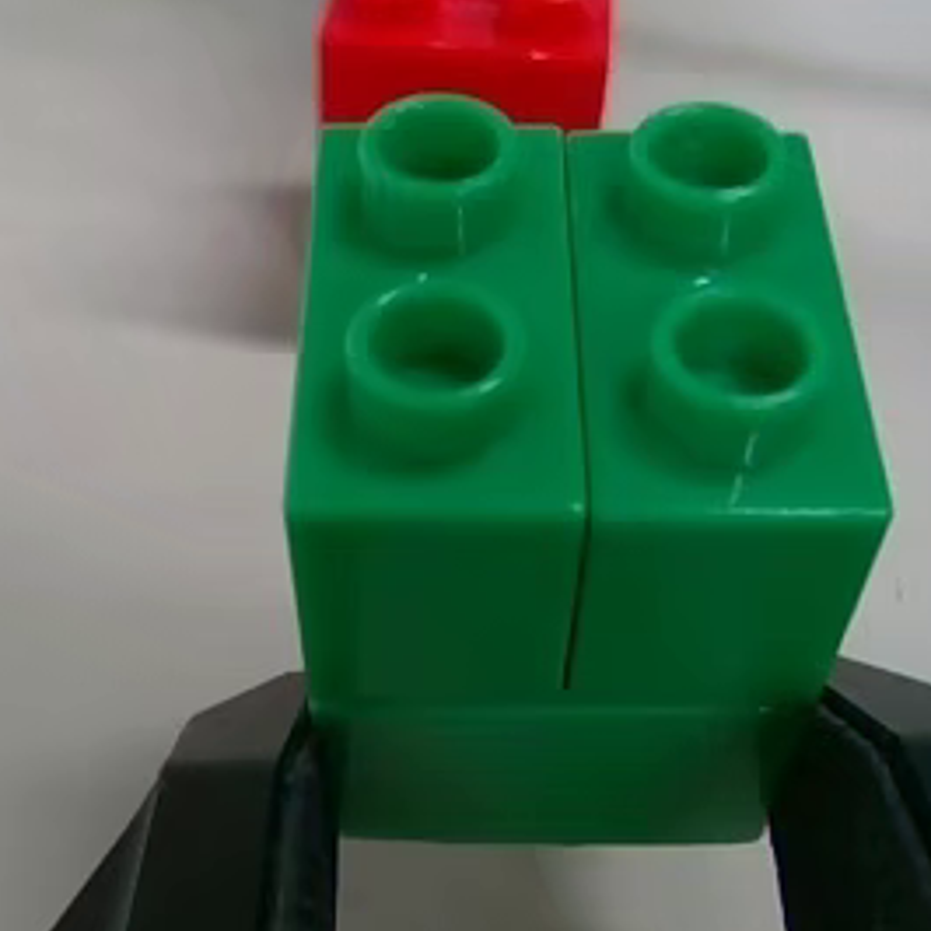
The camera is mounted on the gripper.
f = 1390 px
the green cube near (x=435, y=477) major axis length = 41 mm
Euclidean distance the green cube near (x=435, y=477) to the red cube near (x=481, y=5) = 106 mm
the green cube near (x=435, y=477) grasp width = 16 mm
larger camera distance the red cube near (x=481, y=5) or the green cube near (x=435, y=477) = the red cube
